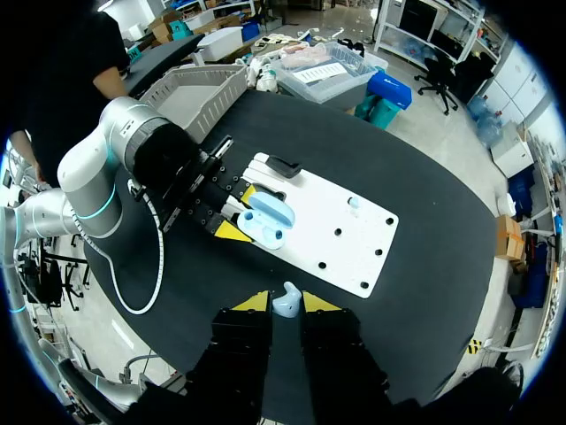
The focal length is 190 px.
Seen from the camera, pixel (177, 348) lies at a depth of 10.9 inches.
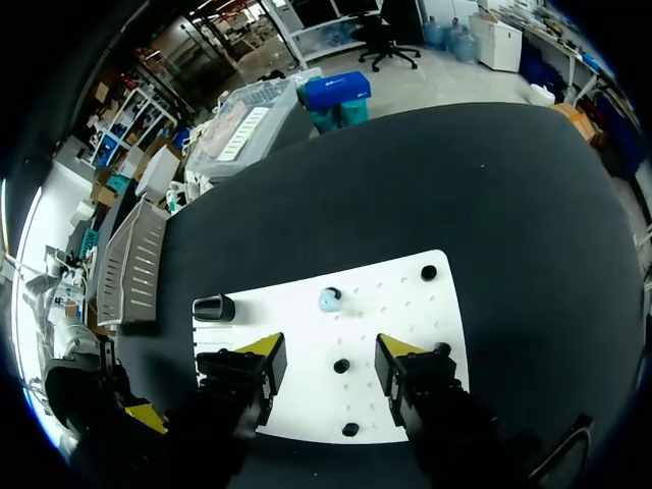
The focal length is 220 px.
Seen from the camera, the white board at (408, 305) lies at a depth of 6.3 inches.
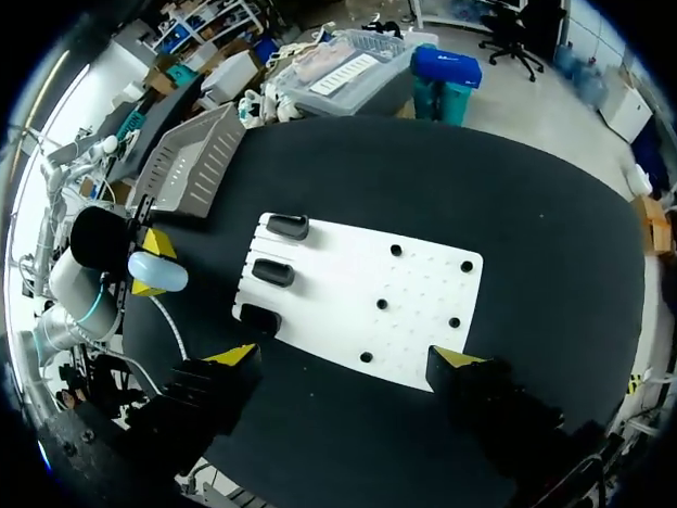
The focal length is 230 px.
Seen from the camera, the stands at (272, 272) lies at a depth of 10.1 inches.
